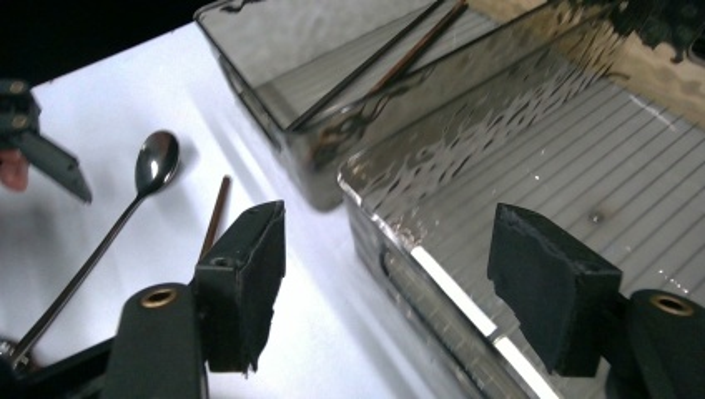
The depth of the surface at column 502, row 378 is 117 mm.
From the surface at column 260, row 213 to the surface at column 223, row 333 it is 31 mm.
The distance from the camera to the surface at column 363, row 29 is 336 mm.
